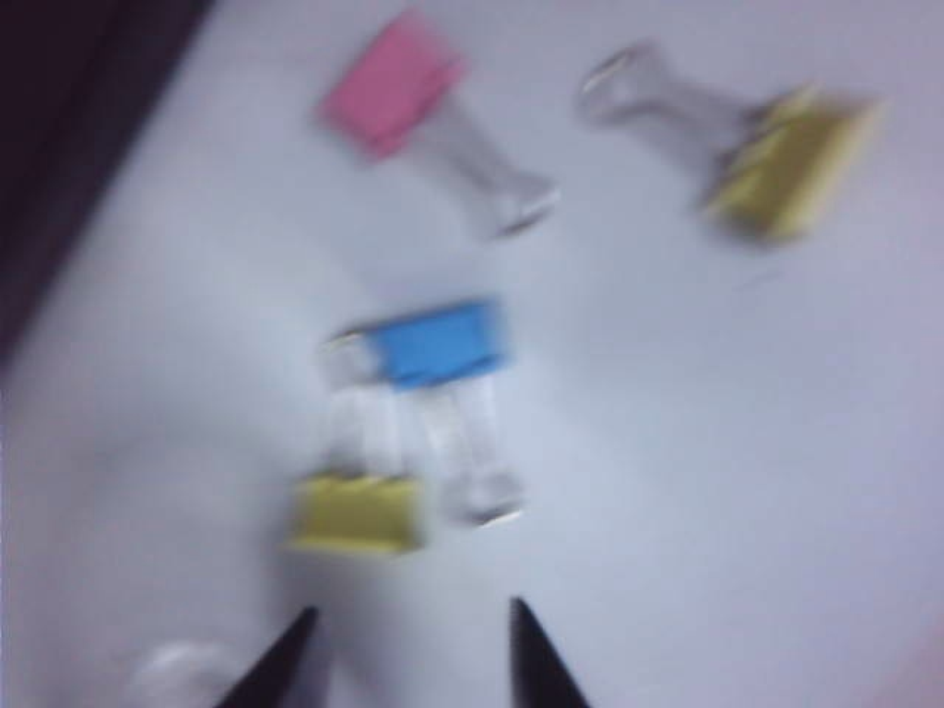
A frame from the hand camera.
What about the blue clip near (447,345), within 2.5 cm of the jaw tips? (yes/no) No
